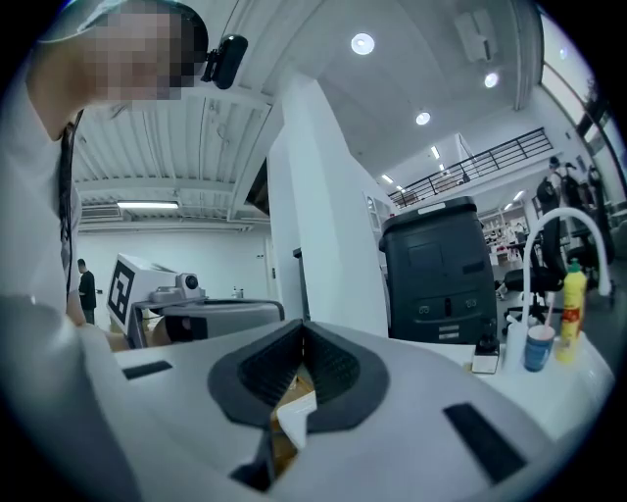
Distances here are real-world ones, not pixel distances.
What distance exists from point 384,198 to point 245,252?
352.8cm

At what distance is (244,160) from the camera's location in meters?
1.789

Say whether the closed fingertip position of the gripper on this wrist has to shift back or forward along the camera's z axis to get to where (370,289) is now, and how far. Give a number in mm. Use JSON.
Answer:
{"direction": "forward", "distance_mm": 396}

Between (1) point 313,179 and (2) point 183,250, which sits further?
(2) point 183,250

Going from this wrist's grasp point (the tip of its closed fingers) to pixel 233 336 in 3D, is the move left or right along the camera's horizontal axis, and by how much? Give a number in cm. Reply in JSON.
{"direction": "left", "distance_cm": 3.8}

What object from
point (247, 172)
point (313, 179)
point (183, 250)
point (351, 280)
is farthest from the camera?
point (183, 250)

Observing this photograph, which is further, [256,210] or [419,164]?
[419,164]

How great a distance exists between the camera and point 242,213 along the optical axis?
3.322 m

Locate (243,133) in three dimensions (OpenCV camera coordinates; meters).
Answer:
(-0.847, -1.502, 1.524)

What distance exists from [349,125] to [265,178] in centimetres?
298.0

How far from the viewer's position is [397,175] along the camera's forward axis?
4.996 m

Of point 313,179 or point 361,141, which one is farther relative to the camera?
point 361,141

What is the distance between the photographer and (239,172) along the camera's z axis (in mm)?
2040

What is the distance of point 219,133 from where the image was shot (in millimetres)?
1417

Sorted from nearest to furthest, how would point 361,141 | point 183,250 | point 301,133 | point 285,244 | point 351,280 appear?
point 351,280, point 301,133, point 285,244, point 183,250, point 361,141

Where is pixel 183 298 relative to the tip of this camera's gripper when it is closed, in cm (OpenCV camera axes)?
(-12.5, -0.2, 1.8)

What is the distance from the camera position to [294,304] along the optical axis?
136.1 centimetres

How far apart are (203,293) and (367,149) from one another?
220.35 inches

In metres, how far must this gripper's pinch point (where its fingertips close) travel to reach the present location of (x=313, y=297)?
0.471

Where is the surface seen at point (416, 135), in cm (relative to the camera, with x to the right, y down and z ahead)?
(352.5, -375.6, 348.3)

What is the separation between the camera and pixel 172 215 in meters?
2.833

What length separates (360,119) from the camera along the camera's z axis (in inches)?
120.64

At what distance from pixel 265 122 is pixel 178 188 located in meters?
1.942

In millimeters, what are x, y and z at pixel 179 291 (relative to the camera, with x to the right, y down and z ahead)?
(-136, 43, 123)

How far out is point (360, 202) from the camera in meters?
0.579

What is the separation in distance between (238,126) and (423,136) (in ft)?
18.315

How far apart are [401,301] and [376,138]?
5122 mm
